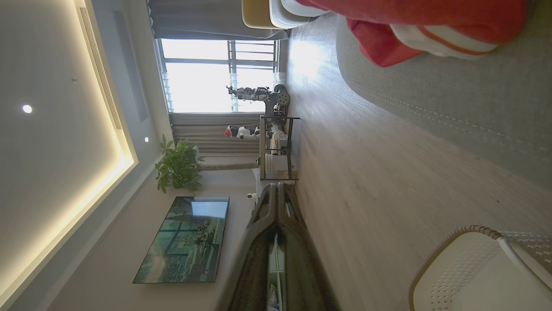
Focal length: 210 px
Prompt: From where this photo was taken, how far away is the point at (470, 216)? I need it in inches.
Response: 18.7 in.

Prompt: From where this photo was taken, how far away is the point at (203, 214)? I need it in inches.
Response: 103.2 in.

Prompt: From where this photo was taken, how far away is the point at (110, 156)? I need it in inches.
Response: 122.2 in.

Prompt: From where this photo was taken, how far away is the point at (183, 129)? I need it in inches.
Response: 157.4 in.

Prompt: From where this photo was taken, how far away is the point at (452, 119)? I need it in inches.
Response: 8.4 in.

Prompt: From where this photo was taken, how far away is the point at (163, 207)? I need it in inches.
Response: 112.3 in.

